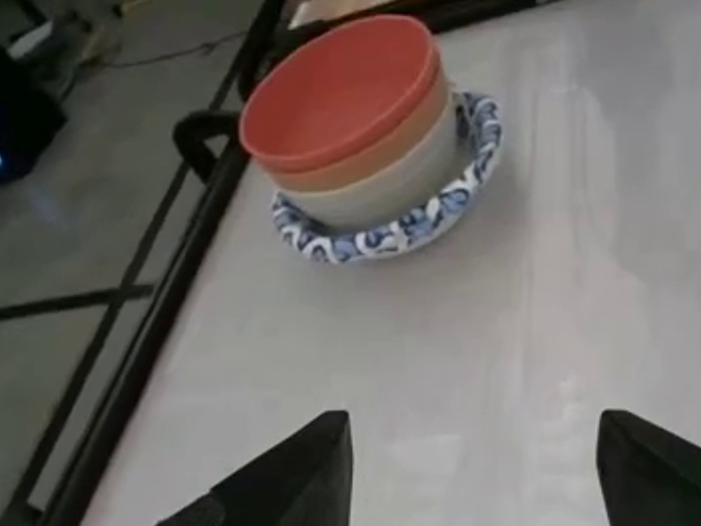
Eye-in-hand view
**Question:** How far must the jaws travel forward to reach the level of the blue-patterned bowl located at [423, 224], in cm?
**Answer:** Approx. 38.0 centimetres.

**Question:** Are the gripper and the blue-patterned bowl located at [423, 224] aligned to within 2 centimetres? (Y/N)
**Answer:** N.

